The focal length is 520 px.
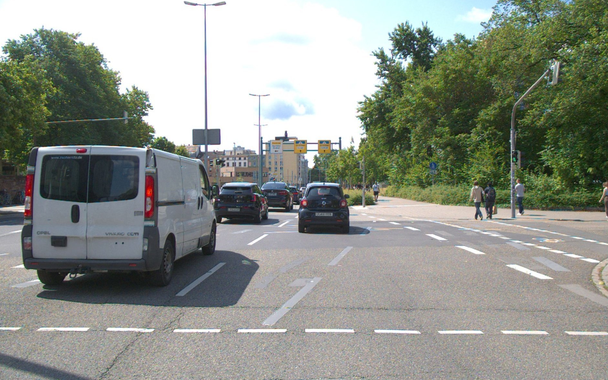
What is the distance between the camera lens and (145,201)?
259 inches

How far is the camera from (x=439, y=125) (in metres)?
43.5

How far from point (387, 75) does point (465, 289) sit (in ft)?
177

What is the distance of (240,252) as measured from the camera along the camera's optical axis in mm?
11391

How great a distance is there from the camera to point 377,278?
8520mm

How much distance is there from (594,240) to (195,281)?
11.3 meters

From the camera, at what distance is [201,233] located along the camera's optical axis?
9843mm

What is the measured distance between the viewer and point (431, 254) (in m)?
11.4

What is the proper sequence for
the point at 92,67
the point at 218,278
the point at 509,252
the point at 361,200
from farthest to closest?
the point at 92,67
the point at 361,200
the point at 509,252
the point at 218,278

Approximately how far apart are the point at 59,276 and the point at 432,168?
3874 cm

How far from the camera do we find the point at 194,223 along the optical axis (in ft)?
30.3

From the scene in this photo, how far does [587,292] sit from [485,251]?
434cm

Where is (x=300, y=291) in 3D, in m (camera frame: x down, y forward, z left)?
(1.37, 7.42, 0.05)

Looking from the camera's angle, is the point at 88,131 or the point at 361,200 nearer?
the point at 361,200

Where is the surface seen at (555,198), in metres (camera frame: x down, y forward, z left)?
(0.45, 29.58, -14.27)

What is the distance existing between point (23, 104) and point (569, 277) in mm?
30714

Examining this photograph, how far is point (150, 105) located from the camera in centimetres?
6679

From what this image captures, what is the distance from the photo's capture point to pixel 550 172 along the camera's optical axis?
37.0 meters

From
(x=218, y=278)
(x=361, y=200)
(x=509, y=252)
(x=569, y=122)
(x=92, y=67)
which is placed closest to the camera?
(x=218, y=278)

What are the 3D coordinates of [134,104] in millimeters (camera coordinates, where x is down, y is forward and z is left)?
(-10022, 64777, 20956)

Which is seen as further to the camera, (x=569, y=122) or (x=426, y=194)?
(x=426, y=194)

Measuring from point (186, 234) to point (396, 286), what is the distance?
11.5 feet

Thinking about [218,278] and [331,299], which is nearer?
[331,299]
